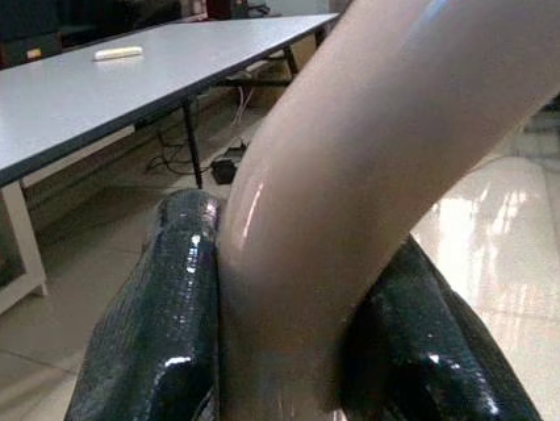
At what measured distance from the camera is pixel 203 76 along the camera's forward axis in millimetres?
909

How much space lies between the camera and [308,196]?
0.061 metres

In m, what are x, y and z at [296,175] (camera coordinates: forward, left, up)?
(0.061, -0.002, 0.004)

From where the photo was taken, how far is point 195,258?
0.232ft

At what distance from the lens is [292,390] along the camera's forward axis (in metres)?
0.074

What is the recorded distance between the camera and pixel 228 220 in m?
0.071

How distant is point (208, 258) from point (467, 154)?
0.035 meters

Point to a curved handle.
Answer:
[401, 112]

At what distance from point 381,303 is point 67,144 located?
25.25 inches

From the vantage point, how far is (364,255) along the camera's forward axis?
2.51 inches

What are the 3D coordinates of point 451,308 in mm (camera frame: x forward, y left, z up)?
(66, -20, -11)

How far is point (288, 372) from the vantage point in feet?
0.238

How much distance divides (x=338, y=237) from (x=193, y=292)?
1.9 cm

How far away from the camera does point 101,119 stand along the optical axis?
70.2 centimetres
